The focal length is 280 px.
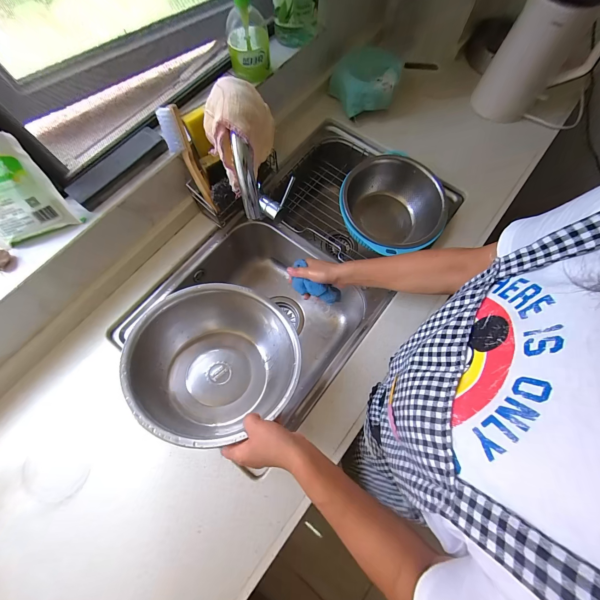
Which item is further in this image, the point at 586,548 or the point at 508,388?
the point at 508,388

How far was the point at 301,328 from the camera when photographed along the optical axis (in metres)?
0.789

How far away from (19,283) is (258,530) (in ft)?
1.891

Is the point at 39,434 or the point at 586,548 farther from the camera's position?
the point at 39,434

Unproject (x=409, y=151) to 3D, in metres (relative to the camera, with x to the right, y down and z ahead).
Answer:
(0.330, -0.447, 0.830)

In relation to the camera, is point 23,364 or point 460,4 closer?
point 23,364

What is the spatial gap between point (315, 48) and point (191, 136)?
0.412m

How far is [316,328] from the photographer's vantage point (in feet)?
2.558

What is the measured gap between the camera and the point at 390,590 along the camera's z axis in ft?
0.949

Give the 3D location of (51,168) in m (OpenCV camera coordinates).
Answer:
(-0.418, -0.221, 0.464)

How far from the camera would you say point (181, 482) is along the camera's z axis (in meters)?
0.491

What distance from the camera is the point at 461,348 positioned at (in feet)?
0.847

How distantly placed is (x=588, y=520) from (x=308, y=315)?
26.17 inches

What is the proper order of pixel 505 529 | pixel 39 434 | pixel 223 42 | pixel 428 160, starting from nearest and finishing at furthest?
pixel 505 529
pixel 39 434
pixel 223 42
pixel 428 160

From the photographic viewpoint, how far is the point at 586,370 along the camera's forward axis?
0.553 ft

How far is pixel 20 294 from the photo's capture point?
46.9 centimetres

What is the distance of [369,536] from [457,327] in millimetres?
249

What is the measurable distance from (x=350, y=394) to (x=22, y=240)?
2.072ft

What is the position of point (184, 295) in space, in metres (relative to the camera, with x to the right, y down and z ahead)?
(-0.206, -0.009, 0.493)

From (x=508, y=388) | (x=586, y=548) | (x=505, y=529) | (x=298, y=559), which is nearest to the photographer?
(x=586, y=548)

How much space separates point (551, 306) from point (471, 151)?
82.1cm

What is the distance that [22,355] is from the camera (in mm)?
534

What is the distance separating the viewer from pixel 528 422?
18.1 cm
